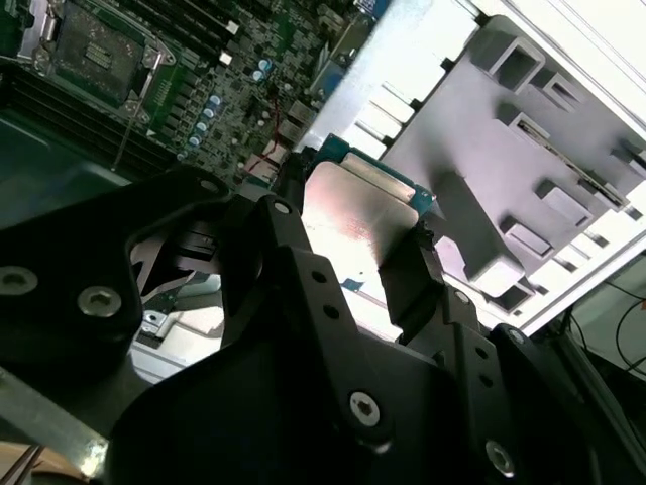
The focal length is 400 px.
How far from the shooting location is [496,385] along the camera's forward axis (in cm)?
8.4

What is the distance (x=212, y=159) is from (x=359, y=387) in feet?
1.058

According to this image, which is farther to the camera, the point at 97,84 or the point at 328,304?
the point at 97,84

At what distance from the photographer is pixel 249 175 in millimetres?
359

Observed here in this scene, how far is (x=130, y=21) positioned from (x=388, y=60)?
0.750 ft

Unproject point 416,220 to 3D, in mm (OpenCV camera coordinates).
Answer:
(34, -7, 144)

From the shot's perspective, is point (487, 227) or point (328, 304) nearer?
point (328, 304)

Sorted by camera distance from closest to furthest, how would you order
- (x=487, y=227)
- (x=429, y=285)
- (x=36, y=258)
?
(x=36, y=258) < (x=429, y=285) < (x=487, y=227)

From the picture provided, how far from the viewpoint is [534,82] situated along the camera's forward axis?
1.048ft

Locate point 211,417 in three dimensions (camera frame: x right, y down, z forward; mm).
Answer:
(-16, 26, 59)

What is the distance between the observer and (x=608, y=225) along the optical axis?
1.342 ft

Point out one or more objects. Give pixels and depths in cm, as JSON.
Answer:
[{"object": "cpu", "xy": [359, 206], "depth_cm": 14.0}]

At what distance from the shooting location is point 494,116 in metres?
0.344

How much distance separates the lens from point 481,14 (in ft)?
1.012

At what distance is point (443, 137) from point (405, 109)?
4.3cm

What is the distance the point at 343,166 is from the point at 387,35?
0.072 meters

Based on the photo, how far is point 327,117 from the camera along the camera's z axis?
184mm

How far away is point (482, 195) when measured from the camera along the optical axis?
38.5 cm
